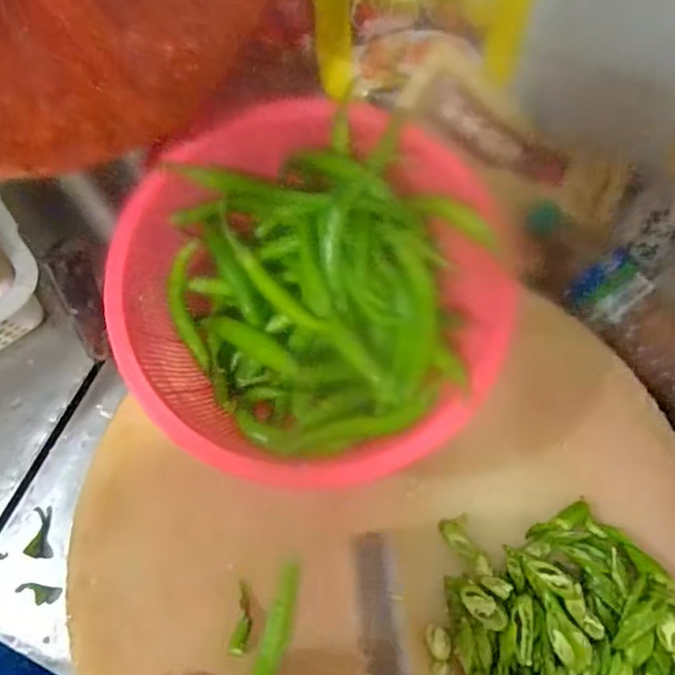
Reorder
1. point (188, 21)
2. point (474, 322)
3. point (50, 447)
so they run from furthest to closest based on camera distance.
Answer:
point (50, 447) → point (474, 322) → point (188, 21)

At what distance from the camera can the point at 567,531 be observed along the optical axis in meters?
0.47

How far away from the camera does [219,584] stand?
18.48 inches

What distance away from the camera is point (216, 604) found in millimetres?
464

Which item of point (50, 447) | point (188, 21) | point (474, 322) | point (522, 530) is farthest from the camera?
point (50, 447)

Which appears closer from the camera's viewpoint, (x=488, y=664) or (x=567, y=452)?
(x=488, y=664)

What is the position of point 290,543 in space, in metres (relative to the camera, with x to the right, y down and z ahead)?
(-0.035, 0.154, 0.478)

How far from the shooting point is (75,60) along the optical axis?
0.30 metres

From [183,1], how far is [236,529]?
35.6 cm

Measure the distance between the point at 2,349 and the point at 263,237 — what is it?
0.27 m

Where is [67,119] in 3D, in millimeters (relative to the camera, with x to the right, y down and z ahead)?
(-137, -110, 322)

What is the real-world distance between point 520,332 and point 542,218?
9.5cm

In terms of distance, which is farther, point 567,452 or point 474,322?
point 567,452

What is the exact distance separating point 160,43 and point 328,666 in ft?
1.35

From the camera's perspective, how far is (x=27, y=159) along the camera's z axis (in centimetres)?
33.4

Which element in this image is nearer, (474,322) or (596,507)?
(474,322)

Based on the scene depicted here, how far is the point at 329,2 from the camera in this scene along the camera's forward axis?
0.52 m

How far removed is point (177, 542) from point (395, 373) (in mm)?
210

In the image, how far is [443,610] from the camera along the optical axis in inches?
18.21

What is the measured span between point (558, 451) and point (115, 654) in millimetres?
358

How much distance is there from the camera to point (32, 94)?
0.31m

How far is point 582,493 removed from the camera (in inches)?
19.27

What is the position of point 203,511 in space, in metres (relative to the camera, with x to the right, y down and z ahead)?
(-0.103, 0.134, 0.488)
